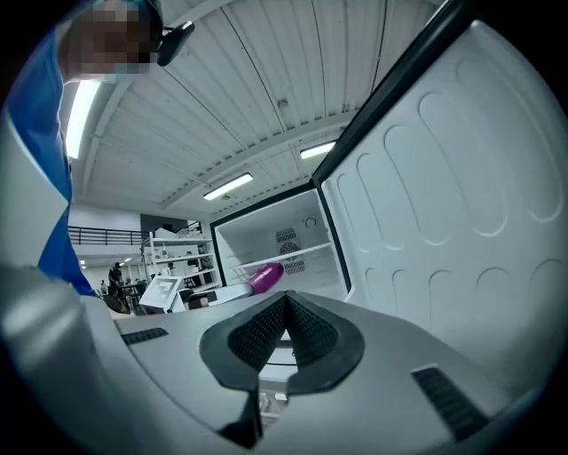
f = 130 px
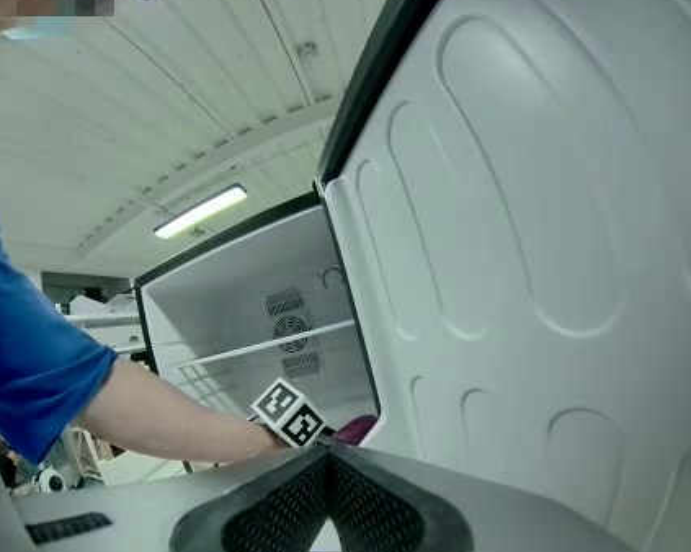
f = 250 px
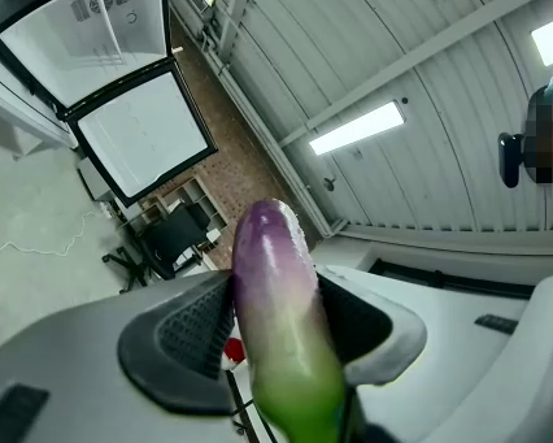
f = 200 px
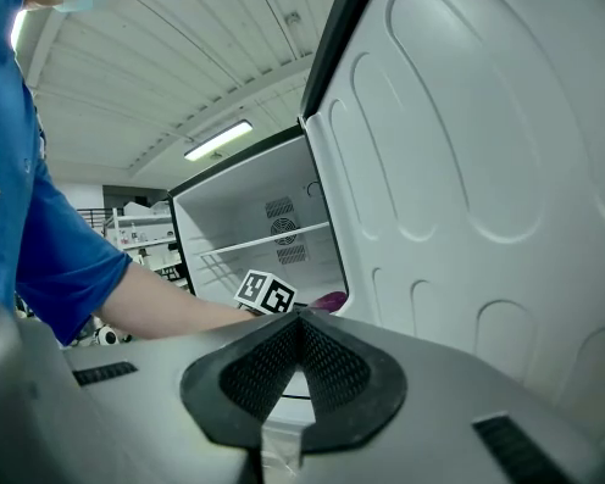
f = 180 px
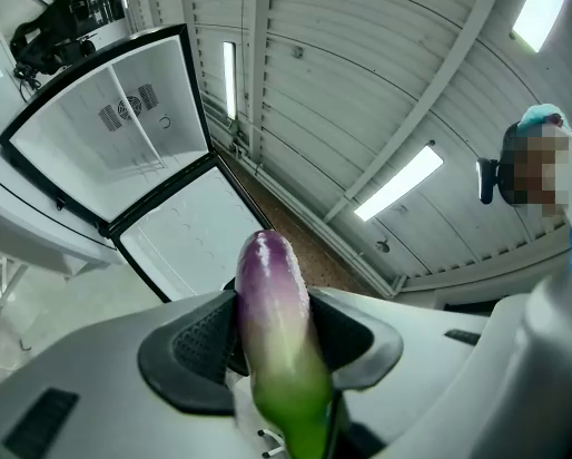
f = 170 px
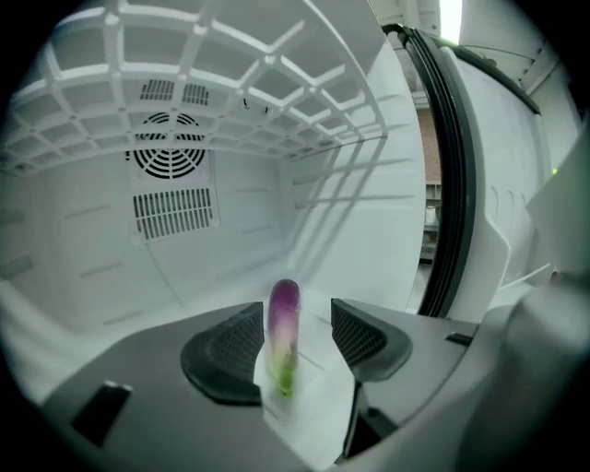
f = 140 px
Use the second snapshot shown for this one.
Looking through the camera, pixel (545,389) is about 3 inches away.
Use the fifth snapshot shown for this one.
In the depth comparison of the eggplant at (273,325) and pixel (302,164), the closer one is the eggplant at (273,325).
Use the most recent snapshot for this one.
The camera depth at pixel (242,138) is 7 inches.
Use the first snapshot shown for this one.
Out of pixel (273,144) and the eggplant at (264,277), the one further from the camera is pixel (273,144).
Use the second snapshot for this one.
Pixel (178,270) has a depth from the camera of 14 inches.
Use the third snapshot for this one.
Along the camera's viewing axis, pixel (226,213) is 120 inches out.
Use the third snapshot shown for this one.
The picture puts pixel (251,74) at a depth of 102 inches.
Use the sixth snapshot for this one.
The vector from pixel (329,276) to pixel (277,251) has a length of 4 inches.
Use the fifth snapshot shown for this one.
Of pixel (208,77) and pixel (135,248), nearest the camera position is pixel (135,248).
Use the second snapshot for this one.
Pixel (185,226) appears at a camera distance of 96 inches.
